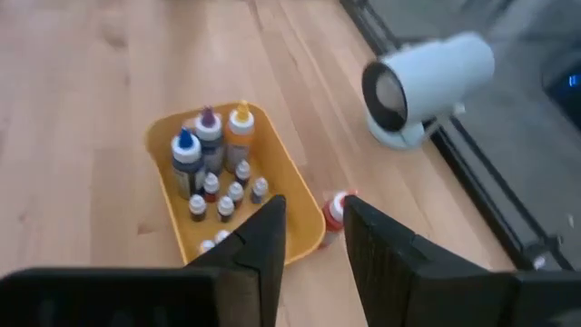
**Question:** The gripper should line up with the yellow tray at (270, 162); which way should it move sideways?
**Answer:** left

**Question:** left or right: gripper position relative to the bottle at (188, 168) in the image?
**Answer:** right

